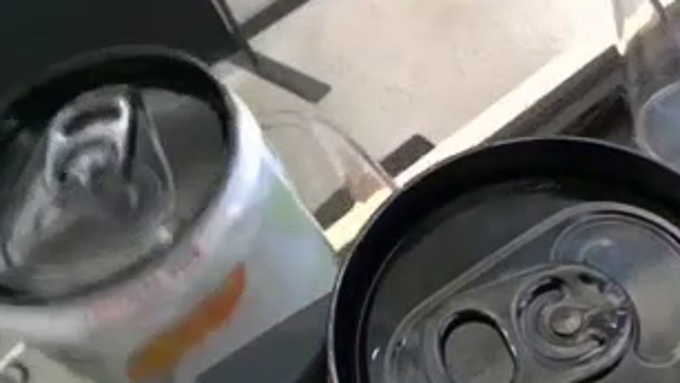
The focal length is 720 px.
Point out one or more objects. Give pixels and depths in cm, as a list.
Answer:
- bin stand silver soda cans (100, 222): 13.0 cm

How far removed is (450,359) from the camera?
3.38 inches

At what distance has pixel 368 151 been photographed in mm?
1474

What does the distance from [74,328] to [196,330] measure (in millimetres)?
18

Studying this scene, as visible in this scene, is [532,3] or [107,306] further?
[532,3]

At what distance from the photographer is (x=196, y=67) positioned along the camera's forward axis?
146mm

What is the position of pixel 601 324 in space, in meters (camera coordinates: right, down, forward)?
(0.031, 0.016, 0.082)

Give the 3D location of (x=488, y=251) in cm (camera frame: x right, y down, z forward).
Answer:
(1.9, 0.8, 9.1)

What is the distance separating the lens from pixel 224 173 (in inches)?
5.13

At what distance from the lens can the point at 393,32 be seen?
1.681 meters

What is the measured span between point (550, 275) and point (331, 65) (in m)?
1.612

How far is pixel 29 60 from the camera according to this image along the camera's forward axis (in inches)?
61.01

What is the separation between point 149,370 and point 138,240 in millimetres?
23

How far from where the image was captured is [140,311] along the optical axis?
120mm

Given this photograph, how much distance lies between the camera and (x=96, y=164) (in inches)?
5.46

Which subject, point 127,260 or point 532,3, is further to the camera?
point 532,3

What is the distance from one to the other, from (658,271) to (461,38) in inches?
61.97

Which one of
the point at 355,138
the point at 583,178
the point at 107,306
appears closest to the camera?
the point at 583,178
